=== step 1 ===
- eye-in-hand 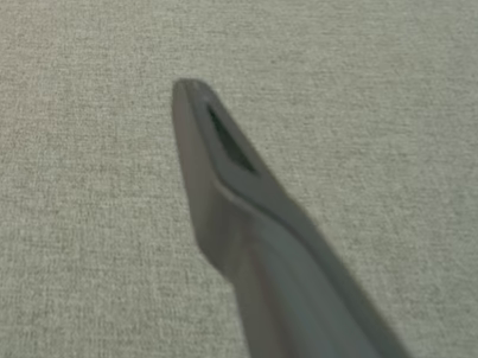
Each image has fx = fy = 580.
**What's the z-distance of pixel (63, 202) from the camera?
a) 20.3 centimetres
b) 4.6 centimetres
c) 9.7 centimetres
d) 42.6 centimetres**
a)

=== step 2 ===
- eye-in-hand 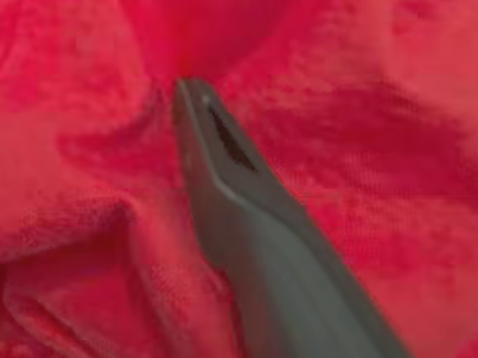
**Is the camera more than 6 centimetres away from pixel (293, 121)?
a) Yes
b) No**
a)

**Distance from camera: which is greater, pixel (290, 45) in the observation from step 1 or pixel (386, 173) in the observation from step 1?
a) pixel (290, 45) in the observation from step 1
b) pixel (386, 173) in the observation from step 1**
a)

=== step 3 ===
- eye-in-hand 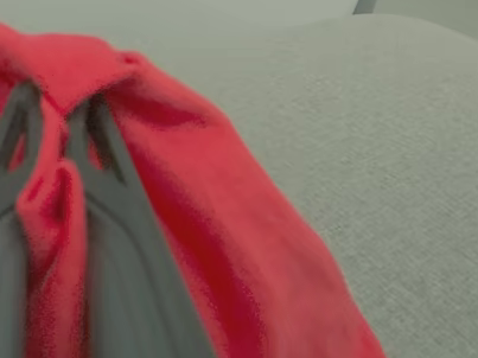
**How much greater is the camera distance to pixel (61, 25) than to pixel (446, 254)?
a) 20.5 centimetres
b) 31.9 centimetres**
b)

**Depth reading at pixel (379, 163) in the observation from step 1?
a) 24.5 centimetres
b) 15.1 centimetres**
a)

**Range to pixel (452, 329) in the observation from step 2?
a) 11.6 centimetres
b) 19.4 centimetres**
a)

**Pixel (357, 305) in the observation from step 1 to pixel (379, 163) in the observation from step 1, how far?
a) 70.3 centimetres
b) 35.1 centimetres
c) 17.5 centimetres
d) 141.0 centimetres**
c)

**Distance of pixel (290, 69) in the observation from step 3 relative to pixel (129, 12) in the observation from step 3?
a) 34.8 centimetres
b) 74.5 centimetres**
a)

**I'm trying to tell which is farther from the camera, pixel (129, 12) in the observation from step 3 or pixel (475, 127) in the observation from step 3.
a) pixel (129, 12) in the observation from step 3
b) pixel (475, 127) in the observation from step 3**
a)

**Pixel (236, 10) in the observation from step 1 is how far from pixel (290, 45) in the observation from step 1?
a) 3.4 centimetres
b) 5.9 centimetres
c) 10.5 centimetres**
a)

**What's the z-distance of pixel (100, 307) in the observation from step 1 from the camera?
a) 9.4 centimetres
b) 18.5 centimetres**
b)

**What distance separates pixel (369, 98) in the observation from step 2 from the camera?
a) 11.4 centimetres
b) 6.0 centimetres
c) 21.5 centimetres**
a)

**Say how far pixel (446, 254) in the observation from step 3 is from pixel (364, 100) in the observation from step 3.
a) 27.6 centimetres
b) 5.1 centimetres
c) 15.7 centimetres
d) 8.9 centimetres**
c)

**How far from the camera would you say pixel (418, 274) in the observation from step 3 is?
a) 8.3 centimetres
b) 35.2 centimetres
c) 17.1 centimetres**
b)

